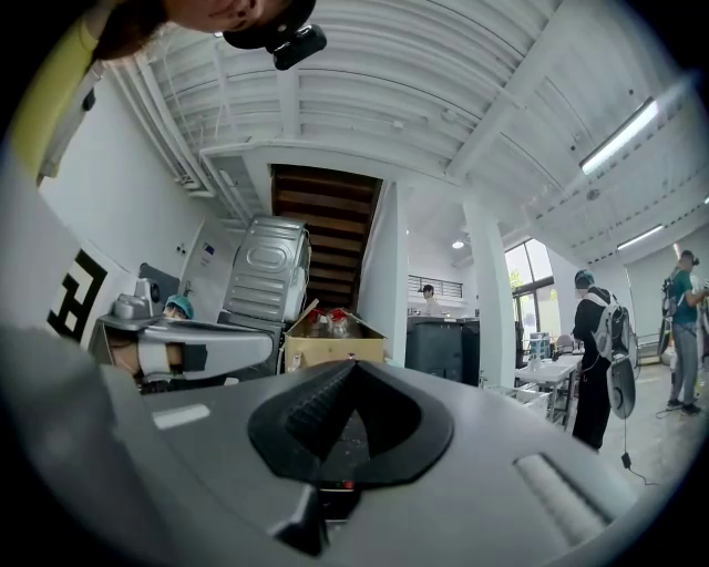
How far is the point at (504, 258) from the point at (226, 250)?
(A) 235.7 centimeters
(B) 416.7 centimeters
B
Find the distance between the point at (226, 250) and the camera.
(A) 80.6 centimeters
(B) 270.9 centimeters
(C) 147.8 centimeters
B
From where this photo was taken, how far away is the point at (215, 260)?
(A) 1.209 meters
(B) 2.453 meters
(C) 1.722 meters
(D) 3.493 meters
B
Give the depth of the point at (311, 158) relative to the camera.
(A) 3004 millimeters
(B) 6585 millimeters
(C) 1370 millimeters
C
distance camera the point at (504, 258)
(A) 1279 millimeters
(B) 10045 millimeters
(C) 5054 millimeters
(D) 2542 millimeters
A
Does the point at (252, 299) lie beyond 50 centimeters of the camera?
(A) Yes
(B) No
A
